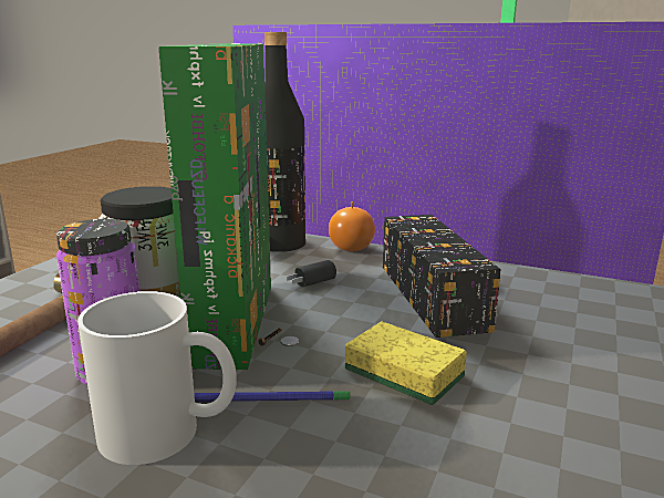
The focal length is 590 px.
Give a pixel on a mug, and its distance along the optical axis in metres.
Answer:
(145,375), 0.405 metres

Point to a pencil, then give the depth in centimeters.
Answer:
(276, 396), 50.0 centimeters

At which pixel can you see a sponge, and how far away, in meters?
(406, 361), 0.514 meters

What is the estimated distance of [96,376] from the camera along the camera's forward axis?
0.407m

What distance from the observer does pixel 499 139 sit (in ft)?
3.357

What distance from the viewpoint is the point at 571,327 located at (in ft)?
2.088

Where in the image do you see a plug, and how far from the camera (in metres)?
(313, 273), 0.727 metres

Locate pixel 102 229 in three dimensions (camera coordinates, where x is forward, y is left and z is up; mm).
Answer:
(491, 194, 16)

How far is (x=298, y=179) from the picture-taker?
32.63 inches

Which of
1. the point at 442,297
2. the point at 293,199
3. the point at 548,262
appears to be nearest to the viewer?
the point at 442,297

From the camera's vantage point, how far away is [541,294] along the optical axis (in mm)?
715

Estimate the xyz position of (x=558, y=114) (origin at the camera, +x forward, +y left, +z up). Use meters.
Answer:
(0.973, -0.374, 0.222)

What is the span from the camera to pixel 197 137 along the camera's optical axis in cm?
47.5

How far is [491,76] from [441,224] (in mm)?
389

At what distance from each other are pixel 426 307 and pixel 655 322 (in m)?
0.254

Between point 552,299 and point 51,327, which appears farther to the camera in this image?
point 552,299

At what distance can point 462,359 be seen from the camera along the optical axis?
527mm

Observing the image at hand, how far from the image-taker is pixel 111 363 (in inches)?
15.67

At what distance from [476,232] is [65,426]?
2.648ft

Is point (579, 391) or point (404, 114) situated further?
point (404, 114)

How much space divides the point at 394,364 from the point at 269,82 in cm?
45.3
